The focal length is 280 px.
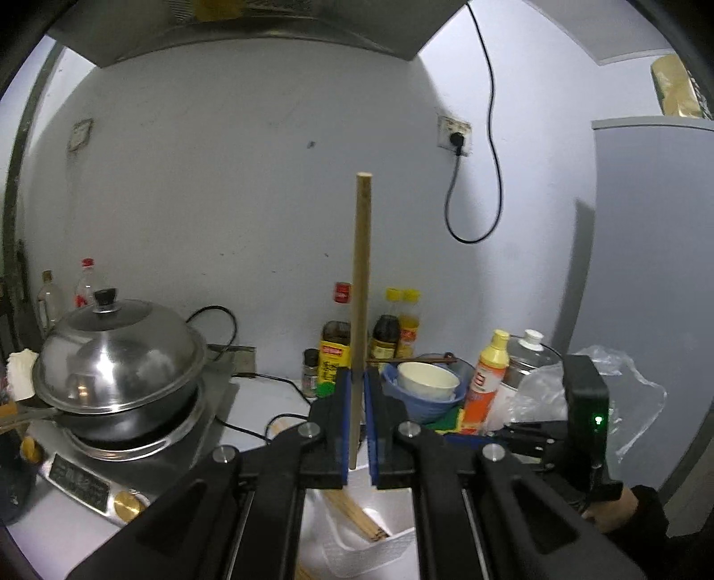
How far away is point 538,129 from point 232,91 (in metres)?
0.865

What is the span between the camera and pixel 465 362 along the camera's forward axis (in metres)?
0.673

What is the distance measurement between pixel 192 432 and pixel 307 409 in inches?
10.55

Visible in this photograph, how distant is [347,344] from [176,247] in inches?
17.13

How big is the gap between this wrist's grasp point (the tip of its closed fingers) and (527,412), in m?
0.294

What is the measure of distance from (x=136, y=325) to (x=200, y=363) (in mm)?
110

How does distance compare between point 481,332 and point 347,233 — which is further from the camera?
point 481,332

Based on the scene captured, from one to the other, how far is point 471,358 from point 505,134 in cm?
66.0

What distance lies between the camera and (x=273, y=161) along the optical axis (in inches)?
19.91

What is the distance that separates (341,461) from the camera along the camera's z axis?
0.232 feet

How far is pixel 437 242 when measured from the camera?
62.2 centimetres

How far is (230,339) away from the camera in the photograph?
0.595 meters

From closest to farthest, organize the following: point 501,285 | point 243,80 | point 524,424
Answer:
point 524,424, point 243,80, point 501,285

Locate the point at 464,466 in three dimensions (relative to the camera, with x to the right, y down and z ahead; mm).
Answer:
(32, 46, 64)

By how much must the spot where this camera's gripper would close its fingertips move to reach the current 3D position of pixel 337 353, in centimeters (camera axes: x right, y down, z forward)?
(-2.9, 5.7, 38.0)

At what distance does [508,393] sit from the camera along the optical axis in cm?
42.2

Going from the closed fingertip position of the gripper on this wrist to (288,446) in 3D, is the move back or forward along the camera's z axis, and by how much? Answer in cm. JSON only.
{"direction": "back", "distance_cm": 5.9}

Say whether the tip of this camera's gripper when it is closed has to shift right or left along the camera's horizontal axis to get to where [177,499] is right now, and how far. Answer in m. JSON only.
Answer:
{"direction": "left", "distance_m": 0.045}

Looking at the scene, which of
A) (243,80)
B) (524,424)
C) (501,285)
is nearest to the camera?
(524,424)

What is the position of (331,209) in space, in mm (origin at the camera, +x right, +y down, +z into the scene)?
(-47, -203, 559)

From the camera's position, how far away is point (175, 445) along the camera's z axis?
279 millimetres

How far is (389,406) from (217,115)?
2.138 feet

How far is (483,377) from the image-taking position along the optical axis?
1.353ft

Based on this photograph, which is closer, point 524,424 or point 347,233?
point 524,424

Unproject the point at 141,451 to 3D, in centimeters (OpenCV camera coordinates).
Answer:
(-27.7, 19.2, 23.7)

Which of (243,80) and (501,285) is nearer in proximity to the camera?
(243,80)

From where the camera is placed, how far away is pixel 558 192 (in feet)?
2.124
